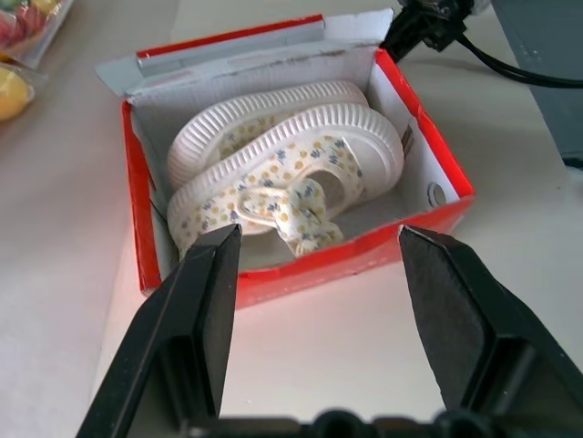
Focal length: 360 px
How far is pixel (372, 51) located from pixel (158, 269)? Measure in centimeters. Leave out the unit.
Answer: 19.6
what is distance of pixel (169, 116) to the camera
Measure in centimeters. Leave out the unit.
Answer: 23.9
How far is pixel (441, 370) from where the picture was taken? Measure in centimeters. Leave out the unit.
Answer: 7.7
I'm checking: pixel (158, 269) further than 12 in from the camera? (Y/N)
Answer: N.
